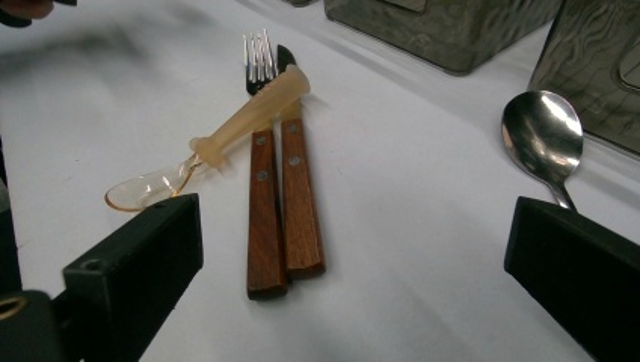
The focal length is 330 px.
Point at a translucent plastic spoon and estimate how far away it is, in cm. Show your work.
Location: (159, 184)
Opposite edges: (119, 208), (307, 79)
Span in pixels = sqrt((307 - 119)**2 + (208 - 79)**2) = 228 px
True span ~ 12.8 cm
Distance from the camera = focal length * true span / span in pixels = 330 * 12.8 / 228 = 18.5 cm
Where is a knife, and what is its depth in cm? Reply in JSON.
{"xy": [302, 237], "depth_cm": 13.9}
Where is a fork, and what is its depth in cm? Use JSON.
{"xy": [267, 285], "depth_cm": 12.8}
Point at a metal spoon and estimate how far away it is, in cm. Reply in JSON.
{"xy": [541, 121], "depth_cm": 16.1}
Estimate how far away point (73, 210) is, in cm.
18.1
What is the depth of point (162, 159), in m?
0.199
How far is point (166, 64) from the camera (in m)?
0.278
